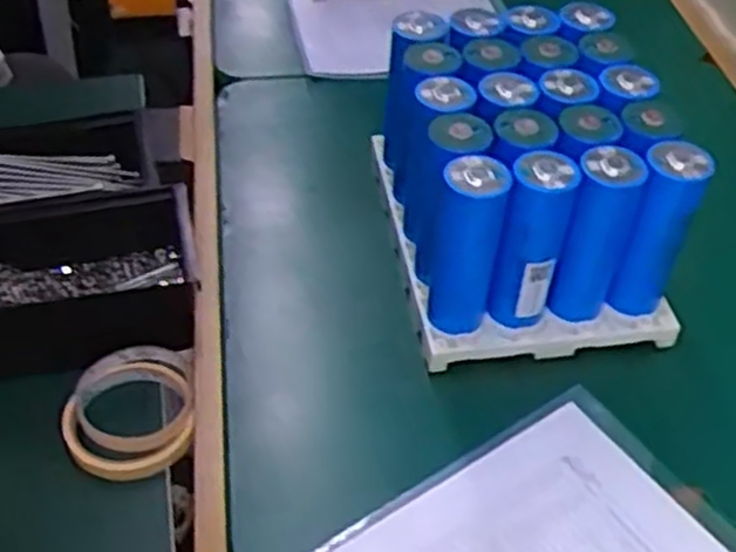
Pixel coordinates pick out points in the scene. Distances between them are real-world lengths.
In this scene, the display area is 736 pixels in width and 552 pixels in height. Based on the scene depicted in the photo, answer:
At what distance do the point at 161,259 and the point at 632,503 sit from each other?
0.390 meters

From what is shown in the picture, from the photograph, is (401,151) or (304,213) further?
(304,213)

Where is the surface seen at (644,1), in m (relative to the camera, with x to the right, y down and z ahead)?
(0.427, -0.425, 1.392)

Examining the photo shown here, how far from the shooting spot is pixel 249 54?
900 mm

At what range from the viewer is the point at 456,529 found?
0.529m

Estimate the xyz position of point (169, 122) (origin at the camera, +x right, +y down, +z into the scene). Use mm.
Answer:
(-180, -139, 810)

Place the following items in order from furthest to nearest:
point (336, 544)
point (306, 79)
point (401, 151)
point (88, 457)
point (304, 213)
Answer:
1. point (306, 79)
2. point (304, 213)
3. point (401, 151)
4. point (88, 457)
5. point (336, 544)

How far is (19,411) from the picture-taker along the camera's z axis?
63.1 centimetres

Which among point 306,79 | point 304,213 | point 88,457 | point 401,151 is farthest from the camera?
point 306,79

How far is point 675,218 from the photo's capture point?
0.562 meters

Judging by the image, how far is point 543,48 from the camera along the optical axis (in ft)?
2.048

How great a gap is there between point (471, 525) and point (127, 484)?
235 millimetres

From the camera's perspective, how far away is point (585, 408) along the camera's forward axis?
597 mm

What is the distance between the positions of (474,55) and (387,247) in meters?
0.164

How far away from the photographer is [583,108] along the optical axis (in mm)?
584

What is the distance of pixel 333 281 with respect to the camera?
68.3 centimetres

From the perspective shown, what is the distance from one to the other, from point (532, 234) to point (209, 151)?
34.0 cm

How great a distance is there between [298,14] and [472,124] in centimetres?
46.3

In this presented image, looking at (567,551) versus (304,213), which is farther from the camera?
(304,213)

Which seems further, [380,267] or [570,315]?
[380,267]

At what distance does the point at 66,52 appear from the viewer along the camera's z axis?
6.611 feet

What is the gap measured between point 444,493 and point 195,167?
0.370 meters

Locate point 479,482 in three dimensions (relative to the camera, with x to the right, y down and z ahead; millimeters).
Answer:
(69, 126, 553)
